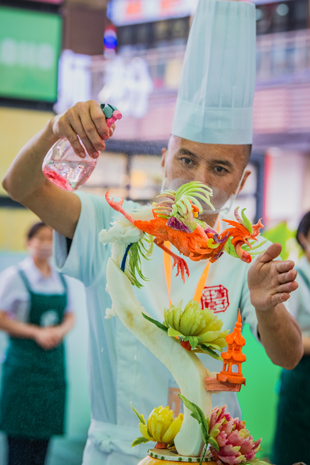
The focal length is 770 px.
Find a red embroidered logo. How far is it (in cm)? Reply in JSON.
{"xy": [215, 298], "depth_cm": 159.3}
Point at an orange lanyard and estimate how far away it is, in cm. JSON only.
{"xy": [199, 282], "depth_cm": 158.0}
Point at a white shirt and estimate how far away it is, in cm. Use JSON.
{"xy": [118, 343], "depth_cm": 164.4}
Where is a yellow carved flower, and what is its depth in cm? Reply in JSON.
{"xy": [196, 327], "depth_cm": 130.6}
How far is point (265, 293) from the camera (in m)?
1.42
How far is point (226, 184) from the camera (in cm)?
157.2
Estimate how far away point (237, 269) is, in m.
1.67
